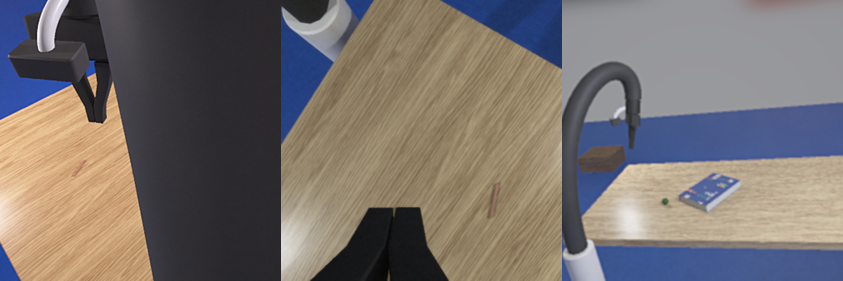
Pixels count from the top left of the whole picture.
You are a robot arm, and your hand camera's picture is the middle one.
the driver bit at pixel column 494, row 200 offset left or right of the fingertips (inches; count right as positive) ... 4.3
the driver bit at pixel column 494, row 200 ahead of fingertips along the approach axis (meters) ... 0.194
